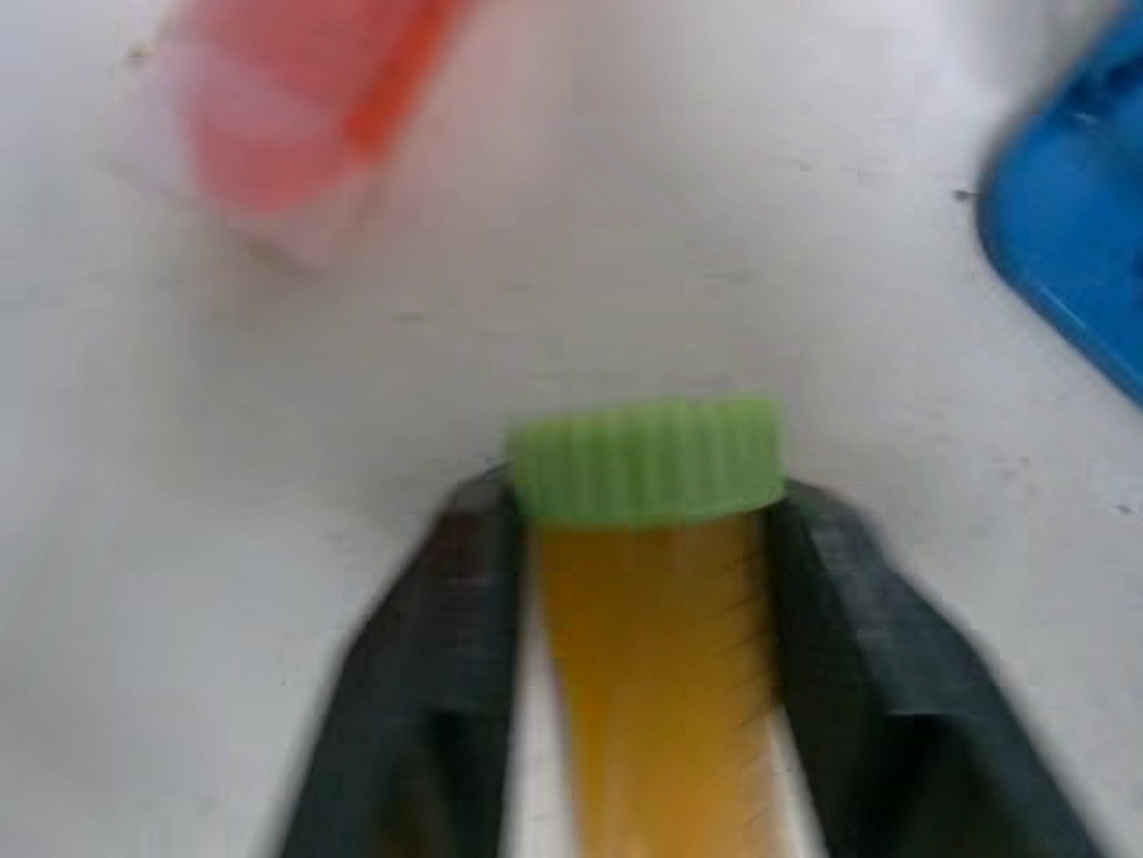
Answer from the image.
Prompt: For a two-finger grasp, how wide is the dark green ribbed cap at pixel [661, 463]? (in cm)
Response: about 1.4 cm

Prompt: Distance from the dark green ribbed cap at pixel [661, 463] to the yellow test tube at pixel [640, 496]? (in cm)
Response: about 0.5 cm

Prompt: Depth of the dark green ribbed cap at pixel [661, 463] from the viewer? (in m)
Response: about 0.082 m

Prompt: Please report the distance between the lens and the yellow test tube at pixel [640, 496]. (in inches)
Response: about 3.2 in

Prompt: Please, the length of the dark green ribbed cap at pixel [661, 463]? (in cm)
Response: about 3.4 cm

